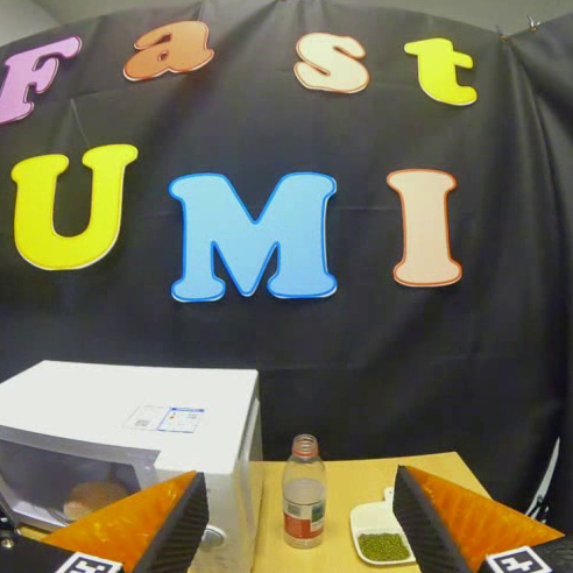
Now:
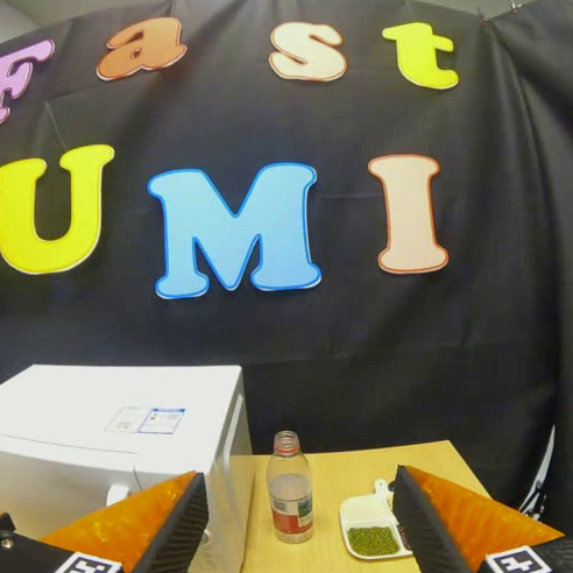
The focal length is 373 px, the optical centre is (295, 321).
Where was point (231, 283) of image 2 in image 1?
[247, 289]
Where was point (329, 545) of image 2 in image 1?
[339, 550]
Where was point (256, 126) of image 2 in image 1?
[279, 134]
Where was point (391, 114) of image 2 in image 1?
[411, 128]
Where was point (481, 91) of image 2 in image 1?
[498, 108]
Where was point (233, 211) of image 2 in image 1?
[253, 218]
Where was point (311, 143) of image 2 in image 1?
[332, 154]
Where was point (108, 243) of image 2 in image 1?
[126, 243]
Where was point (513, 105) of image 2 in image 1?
[528, 123]
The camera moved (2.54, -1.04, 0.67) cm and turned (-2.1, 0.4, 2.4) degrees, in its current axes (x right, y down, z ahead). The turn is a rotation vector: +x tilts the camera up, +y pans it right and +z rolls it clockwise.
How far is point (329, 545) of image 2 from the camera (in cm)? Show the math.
Match in image 1: (339, 550)
Lens distortion: too large to triangulate
Estimated depth: about 44.2 cm
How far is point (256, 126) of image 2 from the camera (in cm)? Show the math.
Match in image 1: (279, 134)
Lens distortion: too large to triangulate
Estimated depth: about 67.7 cm
